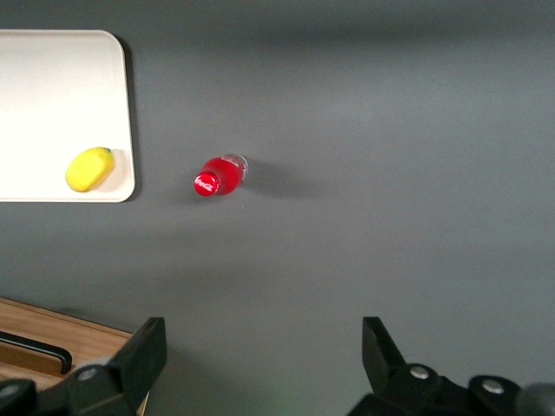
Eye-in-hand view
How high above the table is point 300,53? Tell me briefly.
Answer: It's 0 mm up.
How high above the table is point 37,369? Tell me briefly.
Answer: It's 125 mm up.
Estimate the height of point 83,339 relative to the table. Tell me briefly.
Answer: It's 47 mm up.
